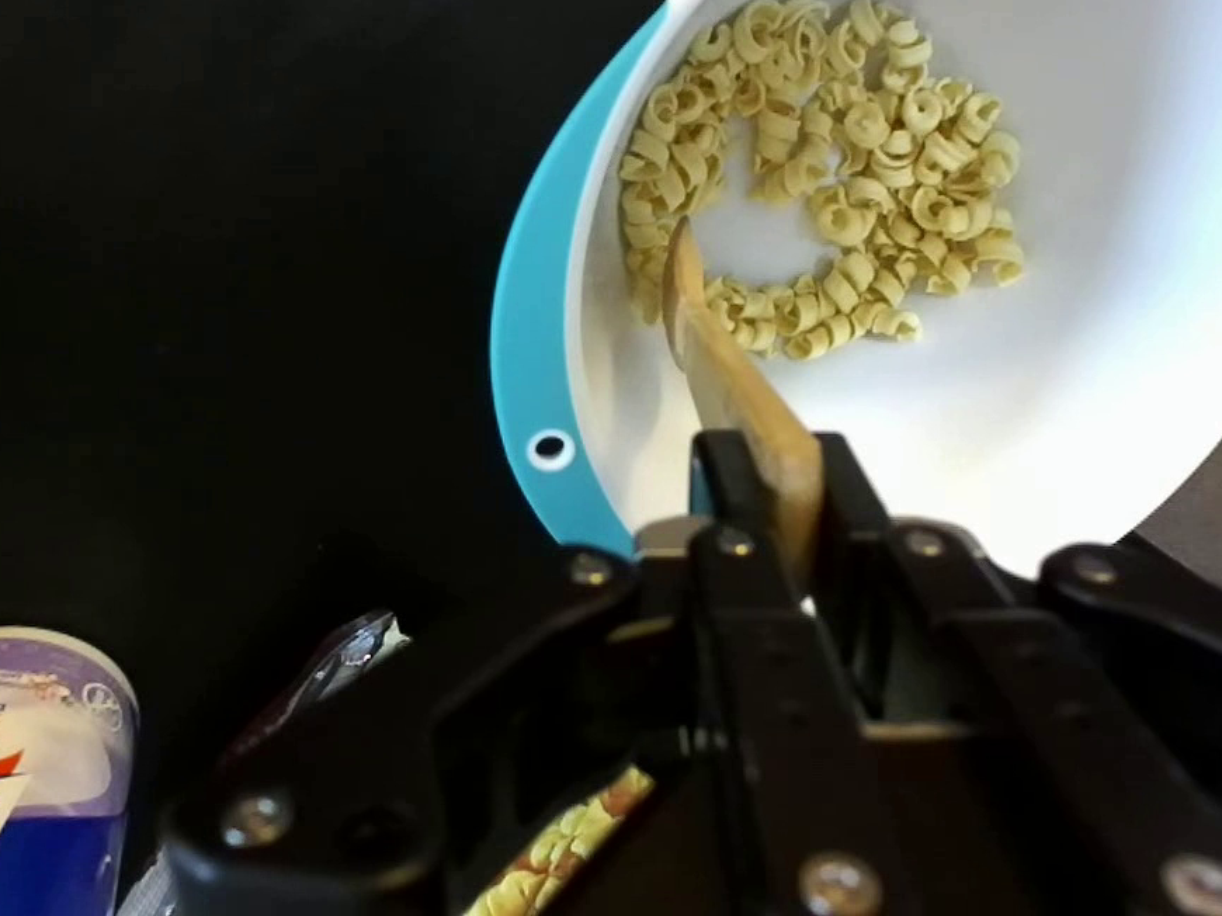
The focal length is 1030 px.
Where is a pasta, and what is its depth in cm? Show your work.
Location: (895, 155)
Endpoints: (620, 183), (1019, 168)
Apparent size = √((1019 − 620)² + (183 − 168)²) = 399 px
Actual size ≈ 17.9 cm
Distance = focal length × actual size ÷ apparent size = 1030 × 17.9 ÷ 399 = 46.2 cm
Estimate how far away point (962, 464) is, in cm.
45.7
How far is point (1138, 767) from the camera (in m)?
0.081
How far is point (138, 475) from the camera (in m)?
0.452
